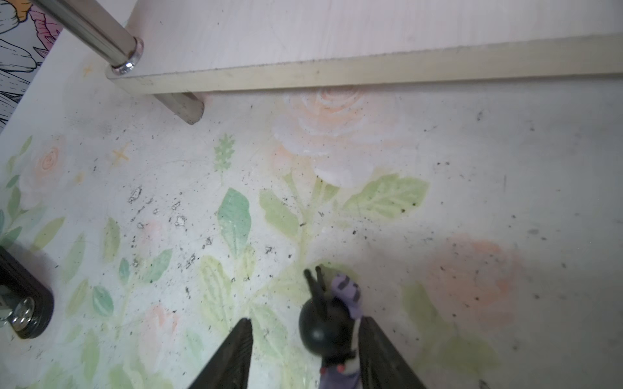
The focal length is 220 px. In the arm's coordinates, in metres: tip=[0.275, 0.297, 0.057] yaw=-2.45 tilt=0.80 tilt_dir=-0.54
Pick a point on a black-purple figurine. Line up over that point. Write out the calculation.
Black-purple figurine: at (327, 330)
Going straight down, the gripper lands at: (316, 319)
Error right in the image ~ 0.005 m
Error up in the image ~ -0.004 m
Image right, in the arm's axes = (cos(yaw), sin(yaw)) = (cos(-2.45), sin(-2.45)) = (-0.770, -0.638)
Image up, in the arm's axes = (-sin(yaw), cos(yaw)) = (0.638, -0.770)
Move = error right * image right + error up * image up = 0.005 * (-0.770, -0.638) + (-0.004) * (0.638, -0.770) = (-0.006, 0.000) m
Goal = tip + move = (0.275, 0.297) + (-0.006, 0.000) = (0.269, 0.297) m
Distance to move = sqrt((-0.006)**2 + 0.000**2) = 0.006 m
Lined up to begin with (within 0.02 m)? 0.006 < 0.02, so yes
